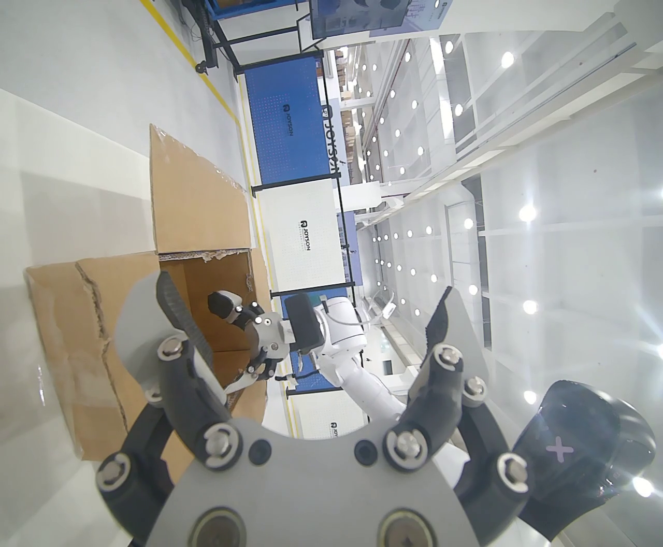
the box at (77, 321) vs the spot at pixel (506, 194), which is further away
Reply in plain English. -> Of the box at (77, 321) and the spot at pixel (506, 194), the camera is farther from the spot at pixel (506, 194).
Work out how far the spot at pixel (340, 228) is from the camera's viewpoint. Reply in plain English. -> The distance from the camera to the spot at pixel (340, 228) is 321 cm.
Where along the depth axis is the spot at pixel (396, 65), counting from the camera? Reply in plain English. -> The distance between the lens and the spot at pixel (396, 65) is 535 cm.
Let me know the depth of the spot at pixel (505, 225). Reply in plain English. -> The spot at pixel (505, 225) has a depth from the camera of 431 cm.
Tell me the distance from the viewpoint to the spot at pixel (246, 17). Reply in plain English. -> The distance from the camera to the spot at pixel (246, 17) is 223 cm.
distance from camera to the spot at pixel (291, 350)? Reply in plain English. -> Measured from the camera, the spot at pixel (291, 350) is 37 cm away.
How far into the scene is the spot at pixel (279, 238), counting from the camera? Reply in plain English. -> The depth of the spot at pixel (279, 238) is 322 cm.
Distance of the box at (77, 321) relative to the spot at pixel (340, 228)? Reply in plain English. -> A string stretched from the spot at pixel (340, 228) to the box at (77, 321) would measure 310 cm.
